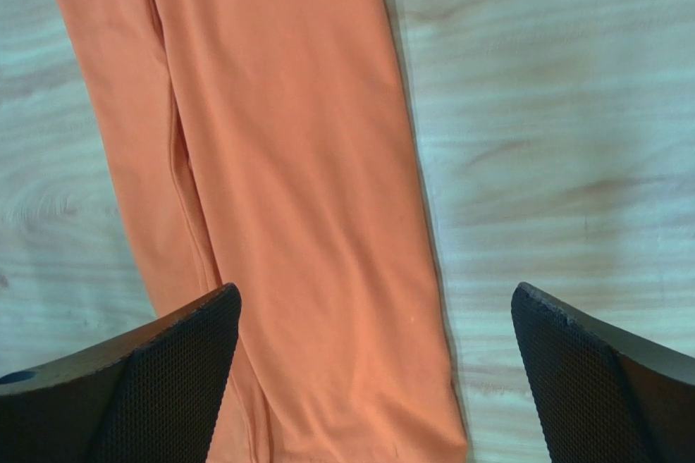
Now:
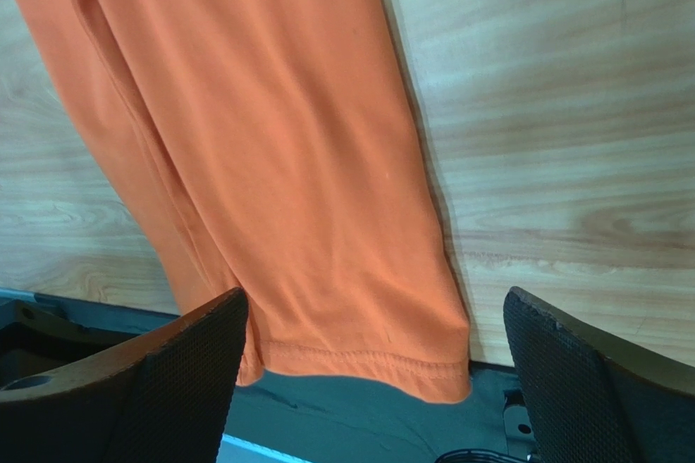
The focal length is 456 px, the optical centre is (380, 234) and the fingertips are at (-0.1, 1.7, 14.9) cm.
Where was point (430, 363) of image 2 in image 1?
out of view
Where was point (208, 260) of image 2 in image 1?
[239, 374]
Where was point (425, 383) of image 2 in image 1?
out of view
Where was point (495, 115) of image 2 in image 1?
[496, 284]
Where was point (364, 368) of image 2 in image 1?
out of view
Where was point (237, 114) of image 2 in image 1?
[291, 260]
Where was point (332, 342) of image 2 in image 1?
[343, 454]
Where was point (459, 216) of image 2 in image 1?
[464, 354]
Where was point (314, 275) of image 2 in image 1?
[334, 394]
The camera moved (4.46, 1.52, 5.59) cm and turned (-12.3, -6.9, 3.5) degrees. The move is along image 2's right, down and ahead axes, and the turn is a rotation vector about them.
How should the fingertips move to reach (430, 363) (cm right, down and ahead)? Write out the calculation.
In image 1: out of view, so can't triangulate
Depth: about 21.5 cm
Right of the camera = (x - centre x) * depth / focal length = (430 - 380) * 21.5 / 456 = 2.4 cm
Down from the camera = (y - centre y) * depth / focal length = (363 - 234) * 21.5 / 456 = 6.1 cm
From the fingertips = (right, down, depth) - fingertips = (2.4, 6.1, 21.5) - (-0.1, 1.7, 14.9) = (2.5, 4.4, 6.6) cm
Would closing now pinch that exact spot? no
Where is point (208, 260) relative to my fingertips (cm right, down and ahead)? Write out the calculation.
In image 1: (239, 374)
Lens distortion: small
Corrected for the turn = (239, 374) rotated by (12.3, 6.9, -3.5) degrees = (307, 276)
Disparity in x = 307 - 208 = 99 px
Pixels from centre = 307 - 380 = -73 px
Depth = (focal length * move right - pixels from centre * move ahead) / disparity = (456 * 4.46 - (-73) * 5.59) / 99 = (2033.76 - (-408.07)) / 99 = 2441.83 / 99 = 24.7 cm
Right of the camera = (x - centre x) * depth / focal length = (208 - 380) * 24.7 / 456 = -9.3 cm
Down from the camera = (y - centre y) * depth / focal length = (260 - 234) * 24.7 / 456 = 1.4 cm
From the fingertips = (right, down, depth) - fingertips = (-9.3, 1.4, 24.7) - (-0.1, 1.7, 14.9) = (-9.2, -0.3, 9.8) cm
Would closing now pinch that exact spot? no
